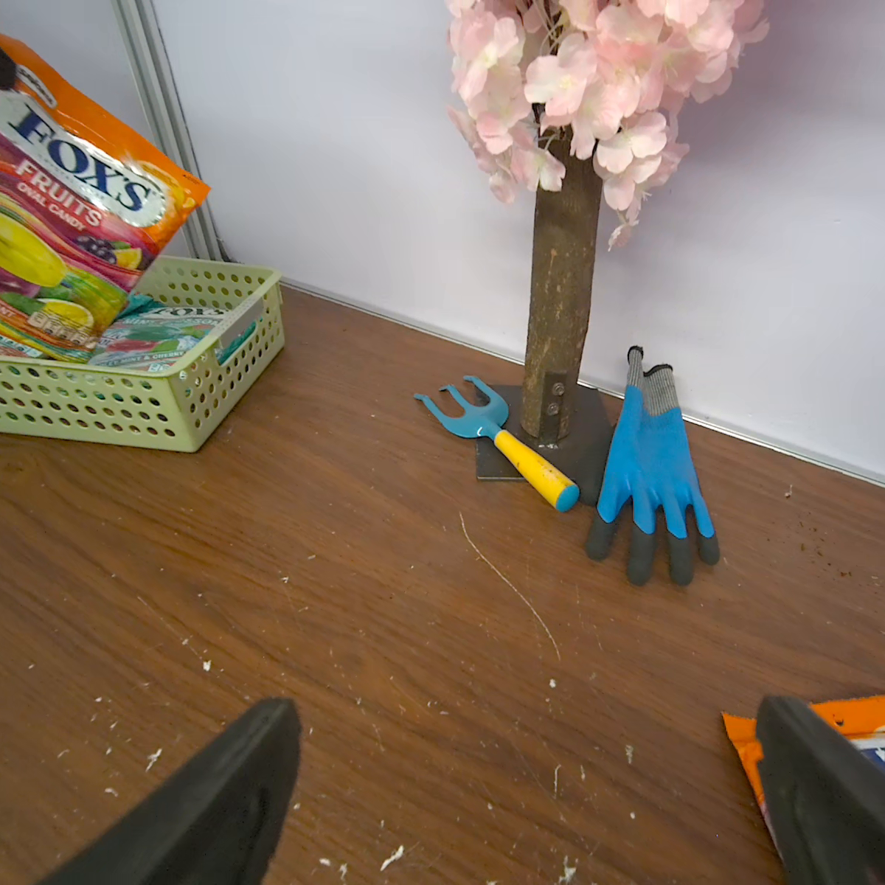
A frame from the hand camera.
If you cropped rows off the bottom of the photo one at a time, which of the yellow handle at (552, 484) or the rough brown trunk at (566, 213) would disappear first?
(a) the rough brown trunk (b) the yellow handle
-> (b)
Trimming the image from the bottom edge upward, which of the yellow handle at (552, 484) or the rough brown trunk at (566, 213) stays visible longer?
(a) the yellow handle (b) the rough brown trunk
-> (b)
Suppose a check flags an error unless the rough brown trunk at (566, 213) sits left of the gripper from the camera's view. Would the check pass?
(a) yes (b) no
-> (b)
